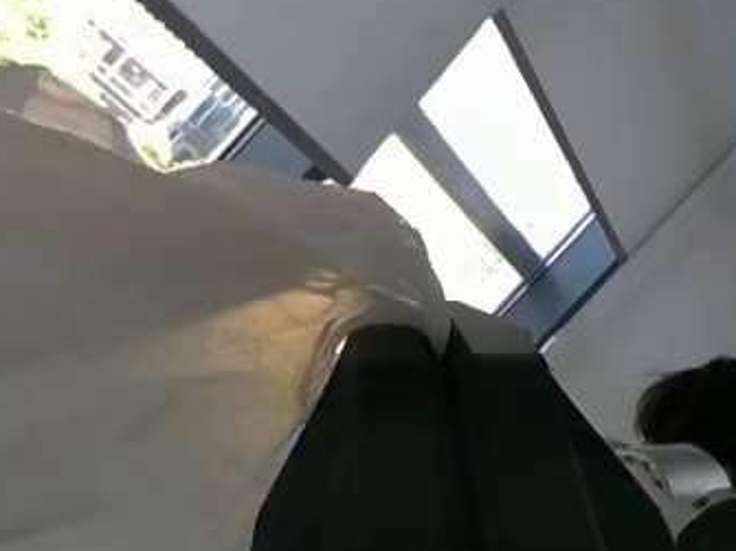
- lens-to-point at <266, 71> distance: 49.8 inches
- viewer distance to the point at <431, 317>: 3.6 inches
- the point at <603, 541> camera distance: 2.5 inches
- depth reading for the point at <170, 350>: 4.1 inches
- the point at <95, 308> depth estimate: 4.0 inches
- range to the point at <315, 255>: 3.7 inches
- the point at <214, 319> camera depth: 4.0 inches
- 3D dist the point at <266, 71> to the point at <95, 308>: 47.5 inches
